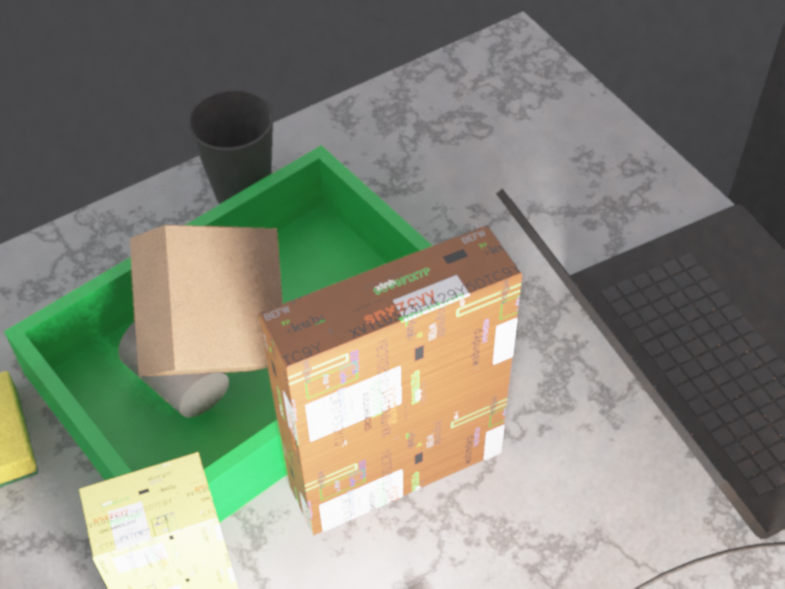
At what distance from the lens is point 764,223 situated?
77.96 inches

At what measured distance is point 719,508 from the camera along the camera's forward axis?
107.1 centimetres

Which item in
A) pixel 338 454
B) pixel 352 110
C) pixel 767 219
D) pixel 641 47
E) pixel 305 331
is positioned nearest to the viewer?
pixel 305 331

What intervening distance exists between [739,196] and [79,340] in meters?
1.253

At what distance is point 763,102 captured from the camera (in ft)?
6.057

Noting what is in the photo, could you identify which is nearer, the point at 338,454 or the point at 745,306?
the point at 338,454

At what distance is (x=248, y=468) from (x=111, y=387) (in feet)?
0.656

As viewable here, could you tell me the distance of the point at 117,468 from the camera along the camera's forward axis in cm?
102.0

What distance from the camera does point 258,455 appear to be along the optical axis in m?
1.038

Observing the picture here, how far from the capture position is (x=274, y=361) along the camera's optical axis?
88.7 centimetres

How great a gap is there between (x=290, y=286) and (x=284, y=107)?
4.205 ft

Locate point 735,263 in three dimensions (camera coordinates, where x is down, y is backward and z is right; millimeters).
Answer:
(-32, -1228, 360)

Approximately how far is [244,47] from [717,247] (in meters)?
1.560

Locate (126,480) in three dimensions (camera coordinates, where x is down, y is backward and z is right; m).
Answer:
(0.145, -0.912, -0.208)

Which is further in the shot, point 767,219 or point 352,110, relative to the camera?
point 767,219

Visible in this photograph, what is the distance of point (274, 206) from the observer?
1.244m

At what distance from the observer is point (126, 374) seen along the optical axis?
1166 mm

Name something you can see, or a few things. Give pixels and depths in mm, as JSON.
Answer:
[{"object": "laptop", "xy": [703, 345], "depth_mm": 1165}]
